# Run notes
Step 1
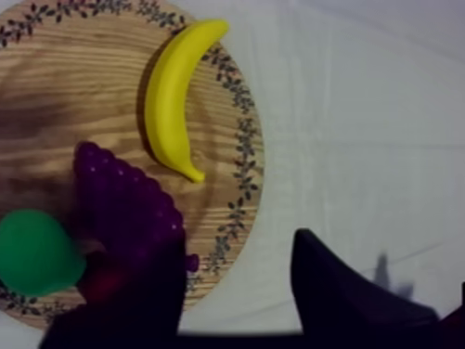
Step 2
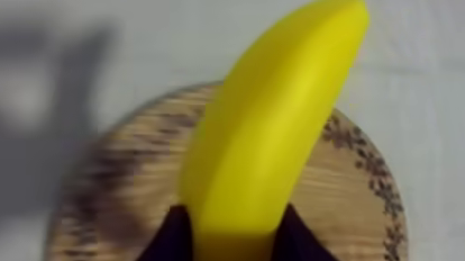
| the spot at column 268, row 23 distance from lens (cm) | 36.3 |
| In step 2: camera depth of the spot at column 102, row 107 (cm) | 31.3 |
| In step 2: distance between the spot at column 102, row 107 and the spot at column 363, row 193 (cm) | 23.4 |
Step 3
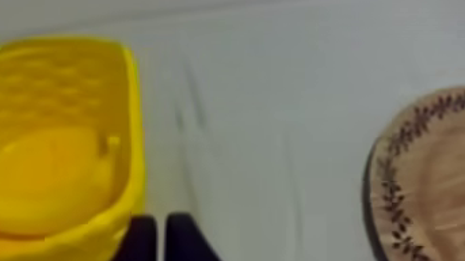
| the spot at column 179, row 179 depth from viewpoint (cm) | 49.6 |
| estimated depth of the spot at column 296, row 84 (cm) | 58.3 |
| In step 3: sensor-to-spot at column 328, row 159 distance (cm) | 51.1 |
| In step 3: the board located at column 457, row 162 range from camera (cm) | 50.2 |
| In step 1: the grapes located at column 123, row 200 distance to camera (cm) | 27.9 |
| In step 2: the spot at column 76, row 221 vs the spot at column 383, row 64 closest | spot at column 76, row 221 |
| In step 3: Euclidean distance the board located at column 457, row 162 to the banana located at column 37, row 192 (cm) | 41.5 |
